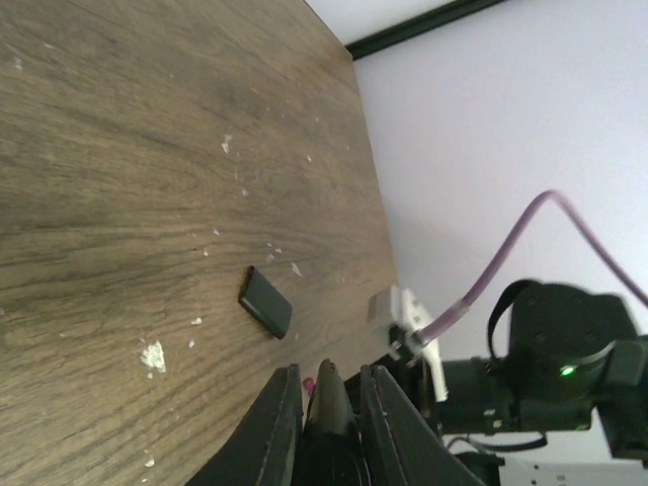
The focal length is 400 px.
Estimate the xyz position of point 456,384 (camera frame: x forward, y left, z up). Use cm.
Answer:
(30.1, -9.8, -10.5)

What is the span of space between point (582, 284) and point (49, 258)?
808 mm

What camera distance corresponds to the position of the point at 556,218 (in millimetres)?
736

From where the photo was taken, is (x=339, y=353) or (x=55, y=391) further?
(x=339, y=353)

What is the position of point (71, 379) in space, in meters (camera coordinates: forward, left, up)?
(0.195, 0.128, -0.066)

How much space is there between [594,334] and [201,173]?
0.967 feet

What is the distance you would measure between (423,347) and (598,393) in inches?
4.86

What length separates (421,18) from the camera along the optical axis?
798mm

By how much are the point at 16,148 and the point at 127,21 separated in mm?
138

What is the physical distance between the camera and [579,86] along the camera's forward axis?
2.341 ft

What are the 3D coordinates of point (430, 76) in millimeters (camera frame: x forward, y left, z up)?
(814, -212, 351)

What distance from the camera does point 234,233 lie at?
0.34 metres

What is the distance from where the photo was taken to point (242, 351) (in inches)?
12.58

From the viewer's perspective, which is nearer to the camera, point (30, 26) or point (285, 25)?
point (30, 26)

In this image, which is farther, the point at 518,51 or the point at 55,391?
the point at 518,51

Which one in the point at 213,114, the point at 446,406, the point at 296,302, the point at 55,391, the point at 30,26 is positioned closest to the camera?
the point at 55,391

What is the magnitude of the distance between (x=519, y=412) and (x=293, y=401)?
0.27 meters

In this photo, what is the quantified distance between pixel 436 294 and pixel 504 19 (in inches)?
21.77

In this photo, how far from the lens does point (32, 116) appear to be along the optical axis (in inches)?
7.99

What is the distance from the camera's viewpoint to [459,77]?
79.3 cm

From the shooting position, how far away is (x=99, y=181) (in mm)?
231

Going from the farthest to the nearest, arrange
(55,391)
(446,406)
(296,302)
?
(296,302), (446,406), (55,391)

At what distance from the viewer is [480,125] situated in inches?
30.73
